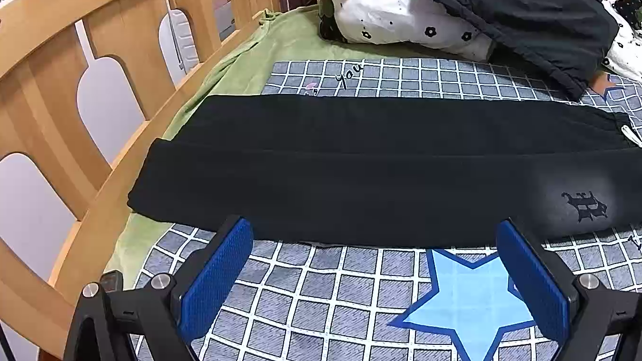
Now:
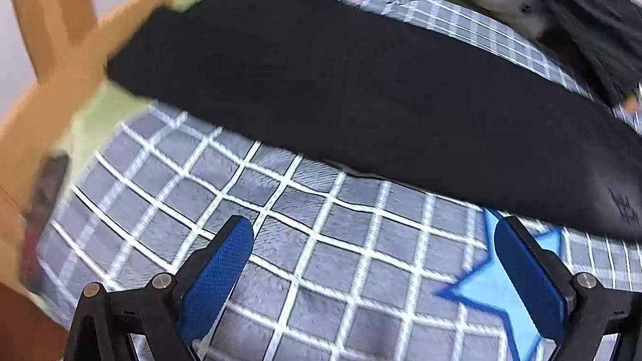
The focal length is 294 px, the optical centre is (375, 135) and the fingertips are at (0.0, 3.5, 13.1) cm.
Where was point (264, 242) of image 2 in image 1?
[263, 307]
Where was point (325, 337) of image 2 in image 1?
out of view
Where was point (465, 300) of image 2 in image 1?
[414, 326]
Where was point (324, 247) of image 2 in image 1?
[303, 303]
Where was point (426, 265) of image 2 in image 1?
[379, 304]
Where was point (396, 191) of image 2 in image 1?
[352, 254]
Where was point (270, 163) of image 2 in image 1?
[261, 252]
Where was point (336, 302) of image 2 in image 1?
[316, 339]
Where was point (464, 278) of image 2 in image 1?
[412, 309]
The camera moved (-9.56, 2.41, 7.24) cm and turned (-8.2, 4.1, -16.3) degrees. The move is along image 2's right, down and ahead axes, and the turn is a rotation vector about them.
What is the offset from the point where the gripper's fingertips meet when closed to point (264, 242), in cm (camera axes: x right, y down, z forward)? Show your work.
In image 1: (263, 307)
Lens distortion: too large to triangulate
Depth by eye ~ 19.4 cm
Right of the camera ~ -8.1 cm
Down from the camera ~ 7.9 cm
From the fingertips = (right, down, depth) - fingertips = (-8.1, 7.9, 19.4) - (0.0, 3.5, 13.1) = (-8.1, 4.4, 6.3) cm
Between the fingers? no
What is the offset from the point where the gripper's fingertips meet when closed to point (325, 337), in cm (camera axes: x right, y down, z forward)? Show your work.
In image 1: out of view, so can't triangulate
Depth by eye ~ 15.5 cm
Right of the camera ~ -3.2 cm
Down from the camera ~ 13.1 cm
From the fingertips = (right, down, depth) - fingertips = (-3.2, 13.1, 15.5) - (0.0, 3.5, 13.1) = (-3.2, 9.6, 2.4) cm
Between the fingers? no
